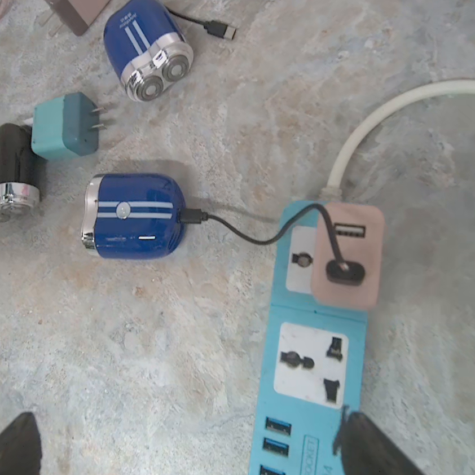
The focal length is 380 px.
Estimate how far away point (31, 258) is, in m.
0.311
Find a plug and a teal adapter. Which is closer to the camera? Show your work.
Plug: pixel (342, 284), depth: about 15.9 cm
Teal adapter: pixel (64, 117), depth: about 29.2 cm
Comparison: 15.9 < 29.2
Answer: plug
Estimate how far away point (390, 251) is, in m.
0.223
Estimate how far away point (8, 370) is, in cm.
29.6
